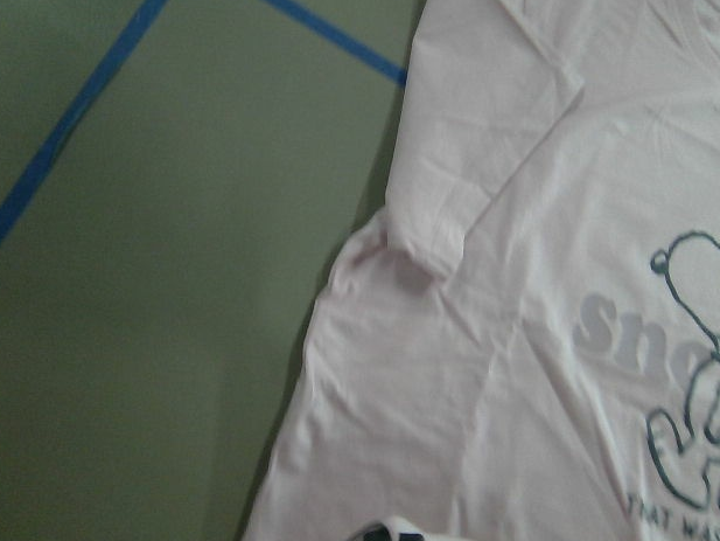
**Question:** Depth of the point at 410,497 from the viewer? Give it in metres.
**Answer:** 0.274 m

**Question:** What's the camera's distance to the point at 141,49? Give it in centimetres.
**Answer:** 28.8 cm

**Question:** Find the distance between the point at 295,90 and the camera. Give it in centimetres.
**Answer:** 30.6 cm

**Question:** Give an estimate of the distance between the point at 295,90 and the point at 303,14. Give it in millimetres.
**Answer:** 48 mm

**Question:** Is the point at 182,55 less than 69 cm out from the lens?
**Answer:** yes

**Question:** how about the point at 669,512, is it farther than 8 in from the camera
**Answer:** yes

